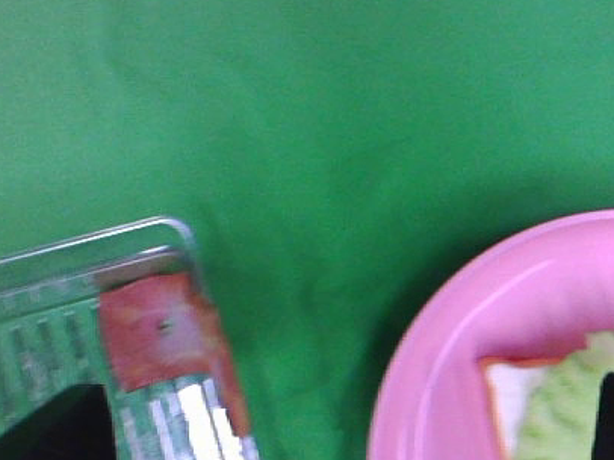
- the spot at [540, 409] z distance from camera: 28 cm
- depth reading for the spot at [558, 15]: 32 cm
- depth to the spot at [360, 418]: 31 cm
- the spot at [449, 441] distance to camera: 30 cm
- the spot at [483, 267] distance from viewpoint: 28 cm
- Euclidean the spot at [449, 441]–the spot at [558, 15]: 19 cm
- the spot at [295, 227] depth from viewpoint: 31 cm
- distance between the spot at [483, 267] and the spot at [295, 227]: 8 cm
